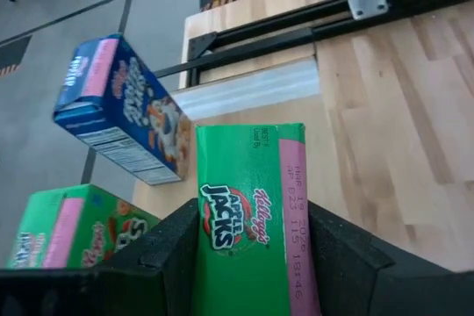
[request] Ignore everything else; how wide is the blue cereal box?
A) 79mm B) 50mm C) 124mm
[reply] A) 79mm
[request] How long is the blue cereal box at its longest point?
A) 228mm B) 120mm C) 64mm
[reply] B) 120mm
